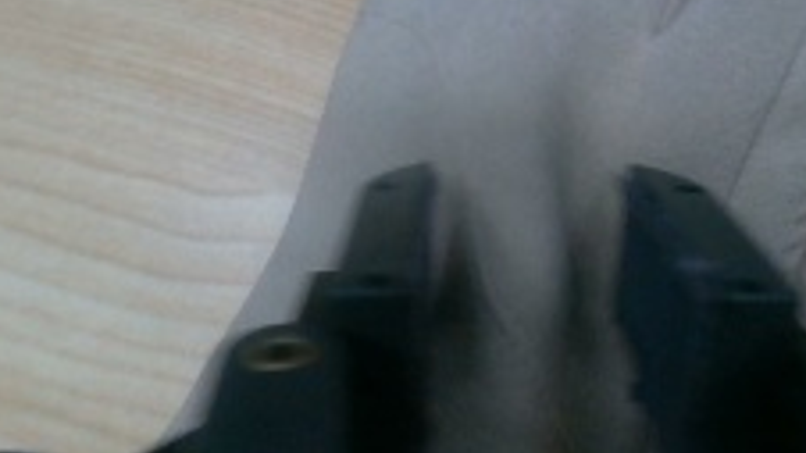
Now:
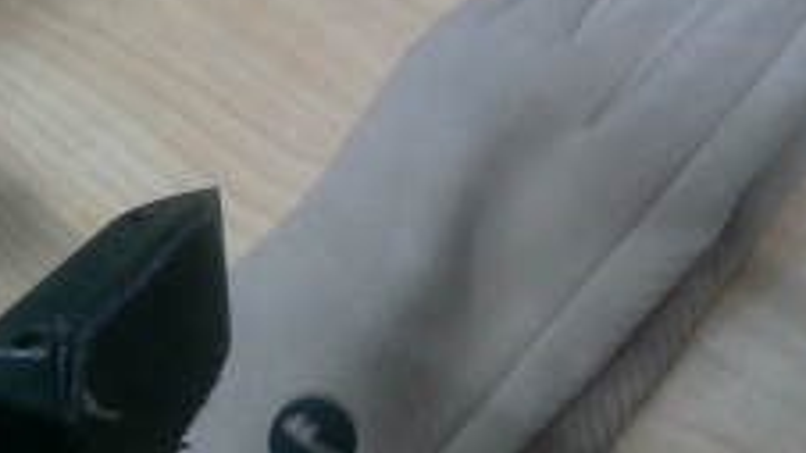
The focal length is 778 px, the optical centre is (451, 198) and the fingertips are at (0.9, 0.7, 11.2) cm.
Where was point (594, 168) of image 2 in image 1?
[687, 79]
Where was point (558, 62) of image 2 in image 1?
out of view
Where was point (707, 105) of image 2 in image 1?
out of view
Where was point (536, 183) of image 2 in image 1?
[619, 119]
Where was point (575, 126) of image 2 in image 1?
[641, 36]
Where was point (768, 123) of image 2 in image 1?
out of view
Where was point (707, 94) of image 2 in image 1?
out of view
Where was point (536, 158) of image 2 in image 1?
[609, 87]
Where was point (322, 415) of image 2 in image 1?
out of view
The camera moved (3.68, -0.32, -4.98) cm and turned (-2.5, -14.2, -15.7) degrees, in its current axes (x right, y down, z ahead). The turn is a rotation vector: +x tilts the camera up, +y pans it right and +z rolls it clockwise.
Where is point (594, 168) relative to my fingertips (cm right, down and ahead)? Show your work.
In image 1: (687, 79)
Lens distortion: small
With the camera's turn undone = (687, 79) rotated by (2.5, 14.2, 15.7) degrees = (953, 134)
Shift in x = 953 − 594 = 359 px
Pixels from centre = 953 − 451 = 502 px
Depth = (focal length × move right − pixels from centre × move ahead) / shift = (778 × 3.68 − 502 × (-4.98)) / 359 = (2863.04 − (-2499.96)) / 359 = 5363 / 359 = 14.9 cm
Right of the camera = (x − centre x) × depth / focal length = (594 − 451) × 14.9 / 778 = 2.7 cm
Down from the camera = (y − centre y) × depth / focal length = (168 − 198) × 14.9 / 778 = -0.6 cm
Offset = (right, down, depth) − fingertips = (2.7, -0.6, 14.9) − (0.9, 0.7, 11.2) = (1.8, -1.3, 3.7) cm
If I closed now, would that point be between the fingertips? no
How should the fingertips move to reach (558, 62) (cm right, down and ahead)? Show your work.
In image 1: out of view, so can't triangulate
Depth ≈ 15.7 cm
Right of the camera = (x − centre x) × depth / focal length = (558 − 451) × 15.7 / 778 = 2.2 cm
Down from the camera = (y − centre y) × depth / focal length = (62 − 198) × 15.7 / 778 = -2.7 cm
Offset = (right, down, depth) − fingertips = (2.2, -2.7, 15.7) − (0.9, 0.7, 11.2) = (1.3, -3.4, 4.5) cm
If I closed now, would that point be between the fingertips? no
